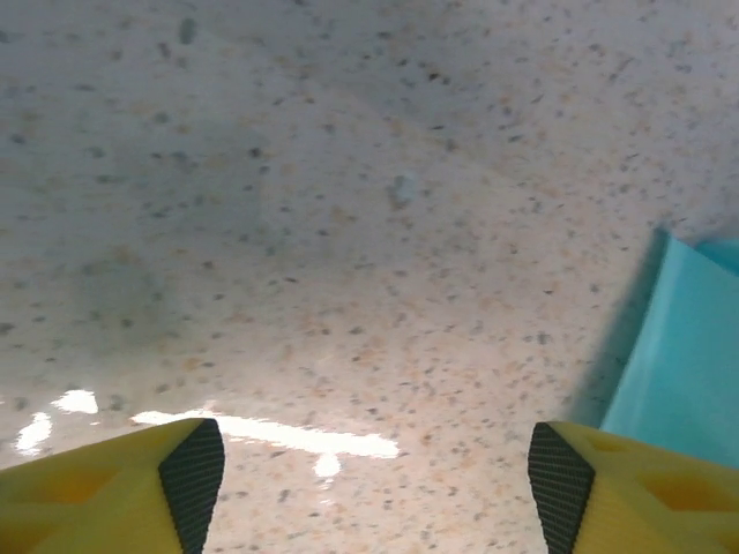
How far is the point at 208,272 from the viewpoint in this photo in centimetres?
11.2

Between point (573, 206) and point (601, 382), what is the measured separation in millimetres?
70

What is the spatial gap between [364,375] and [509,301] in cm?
5.3

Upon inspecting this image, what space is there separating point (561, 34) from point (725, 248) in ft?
0.37

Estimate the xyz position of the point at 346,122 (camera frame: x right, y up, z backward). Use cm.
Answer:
(-0.6, 4.0, -11.6)

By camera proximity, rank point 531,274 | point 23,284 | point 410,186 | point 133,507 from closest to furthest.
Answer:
point 133,507 < point 23,284 < point 410,186 < point 531,274

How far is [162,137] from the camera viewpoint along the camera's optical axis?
10.2 centimetres

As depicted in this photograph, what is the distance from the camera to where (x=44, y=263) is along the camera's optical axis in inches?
3.92

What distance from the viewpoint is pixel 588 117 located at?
0.14m

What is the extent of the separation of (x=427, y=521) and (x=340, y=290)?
3.52 inches

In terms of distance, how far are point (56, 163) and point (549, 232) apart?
0.14m

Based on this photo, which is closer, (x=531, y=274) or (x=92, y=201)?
(x=92, y=201)

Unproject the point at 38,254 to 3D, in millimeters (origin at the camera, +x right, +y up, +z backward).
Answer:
(-74, 5, -99)

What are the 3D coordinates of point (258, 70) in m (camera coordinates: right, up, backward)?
(-0.026, 0.049, -0.106)

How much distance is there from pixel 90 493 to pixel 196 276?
2.07 inches

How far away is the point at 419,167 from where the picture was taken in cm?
12.5

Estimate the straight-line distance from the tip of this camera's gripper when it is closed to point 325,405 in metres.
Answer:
0.04

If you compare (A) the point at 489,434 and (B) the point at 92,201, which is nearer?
(B) the point at 92,201

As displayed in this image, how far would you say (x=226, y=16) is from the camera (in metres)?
0.10

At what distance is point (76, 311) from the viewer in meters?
0.10

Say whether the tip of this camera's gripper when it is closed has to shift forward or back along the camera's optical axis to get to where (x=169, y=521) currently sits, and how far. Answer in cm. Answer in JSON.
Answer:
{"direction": "back", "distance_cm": 2.1}

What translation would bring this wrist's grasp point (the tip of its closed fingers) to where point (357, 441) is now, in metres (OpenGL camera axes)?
(-0.005, -0.016, -0.044)

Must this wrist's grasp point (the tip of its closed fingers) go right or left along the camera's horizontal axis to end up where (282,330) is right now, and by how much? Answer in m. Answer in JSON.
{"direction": "left", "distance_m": 0.025}

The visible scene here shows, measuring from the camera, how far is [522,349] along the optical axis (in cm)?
15.1

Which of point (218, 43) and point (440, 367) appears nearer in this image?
point (218, 43)

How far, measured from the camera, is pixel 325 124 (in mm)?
114

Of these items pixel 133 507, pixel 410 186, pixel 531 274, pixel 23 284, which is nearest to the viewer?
pixel 133 507
